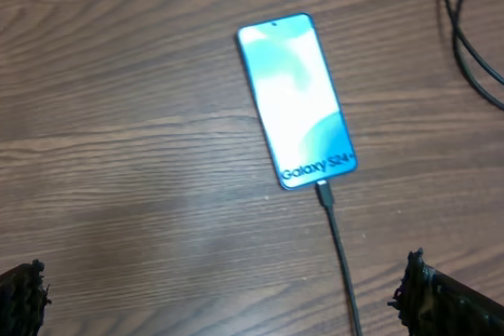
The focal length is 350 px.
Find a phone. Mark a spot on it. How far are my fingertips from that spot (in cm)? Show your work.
Where the fingertips would meet: pixel (208, 284), depth ≈ 9.5 cm
Phone: pixel (303, 121), depth ≈ 32.3 cm
Forward = object depth - fingertip depth = 32.3 - 9.5 = 22.8 cm
Right of the fingertips ≈ 8.5 cm
Down from the fingertips ≈ -7.0 cm
Distance = √(forward² + right² + down²) = √(22.8² + 8.5² + (-7.0)²) = 25.3 cm
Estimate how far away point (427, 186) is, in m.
0.336
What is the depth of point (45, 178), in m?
0.304
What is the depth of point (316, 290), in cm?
31.6
